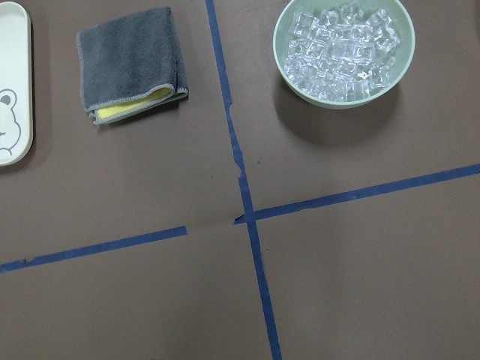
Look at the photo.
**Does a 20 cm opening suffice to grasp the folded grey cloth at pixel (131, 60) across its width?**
Yes

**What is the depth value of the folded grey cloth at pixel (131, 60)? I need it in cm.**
Depth: 41.1 cm.

